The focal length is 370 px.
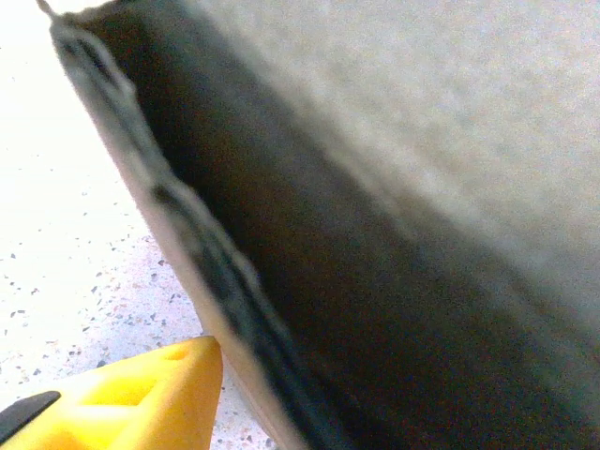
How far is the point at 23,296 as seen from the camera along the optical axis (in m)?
0.155

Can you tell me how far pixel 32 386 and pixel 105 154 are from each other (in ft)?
0.361

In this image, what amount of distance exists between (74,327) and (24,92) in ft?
0.427

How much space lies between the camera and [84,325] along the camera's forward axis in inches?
6.13

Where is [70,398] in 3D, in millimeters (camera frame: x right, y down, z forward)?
(-39, 30, 62)

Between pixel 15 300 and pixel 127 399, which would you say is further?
pixel 15 300

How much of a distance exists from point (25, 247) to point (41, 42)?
0.124 metres

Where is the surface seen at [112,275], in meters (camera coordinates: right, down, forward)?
(-0.085, 0.023, 0.166)

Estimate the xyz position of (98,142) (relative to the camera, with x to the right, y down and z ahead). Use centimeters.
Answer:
(-10.5, -4.3, 18.9)

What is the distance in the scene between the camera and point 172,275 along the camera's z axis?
0.561 feet

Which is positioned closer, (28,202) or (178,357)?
(178,357)

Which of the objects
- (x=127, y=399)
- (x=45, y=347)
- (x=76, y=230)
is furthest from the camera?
(x=76, y=230)

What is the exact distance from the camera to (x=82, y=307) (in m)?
0.158

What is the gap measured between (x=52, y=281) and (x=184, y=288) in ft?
0.187

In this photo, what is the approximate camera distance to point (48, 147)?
183mm

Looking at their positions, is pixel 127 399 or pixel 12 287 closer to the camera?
pixel 127 399

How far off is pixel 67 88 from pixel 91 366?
0.147 metres

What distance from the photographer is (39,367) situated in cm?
14.7

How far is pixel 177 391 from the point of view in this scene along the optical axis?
0.067 meters

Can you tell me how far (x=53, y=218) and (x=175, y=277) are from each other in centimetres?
6.4

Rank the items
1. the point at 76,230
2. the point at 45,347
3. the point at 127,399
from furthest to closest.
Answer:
the point at 76,230 > the point at 45,347 > the point at 127,399

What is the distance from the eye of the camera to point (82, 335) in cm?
15.4

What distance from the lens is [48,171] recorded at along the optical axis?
0.178 m
